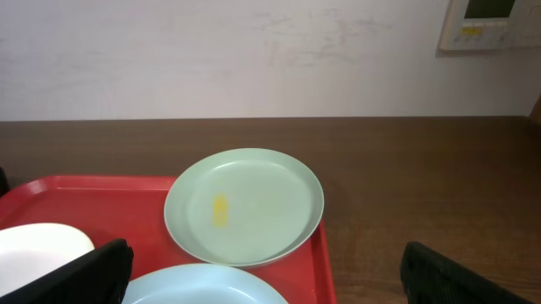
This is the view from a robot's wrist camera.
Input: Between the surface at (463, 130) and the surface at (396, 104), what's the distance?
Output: Somewhere around 13.4 centimetres.
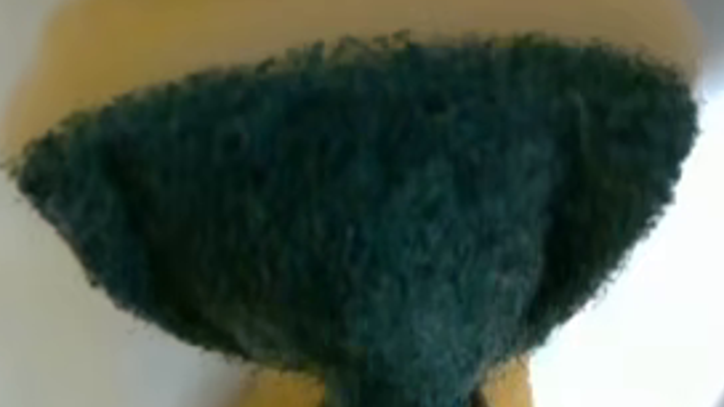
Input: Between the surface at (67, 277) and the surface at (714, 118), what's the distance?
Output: Somewhere around 9.1 centimetres.
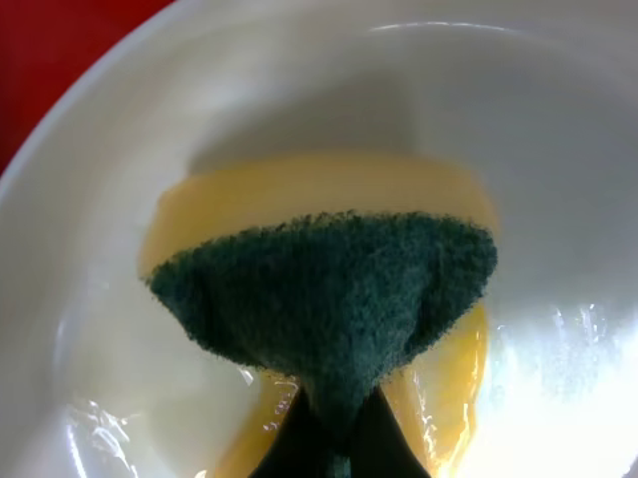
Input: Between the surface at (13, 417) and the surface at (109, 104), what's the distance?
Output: Somewhere around 7.0 centimetres.
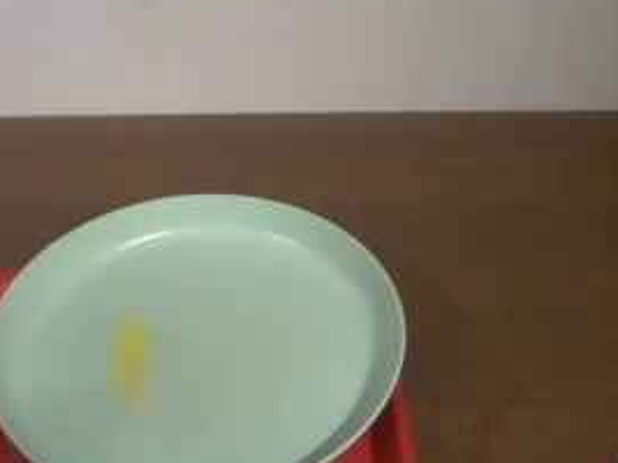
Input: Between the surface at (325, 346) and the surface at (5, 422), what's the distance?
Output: Somewhere around 14.1 centimetres.
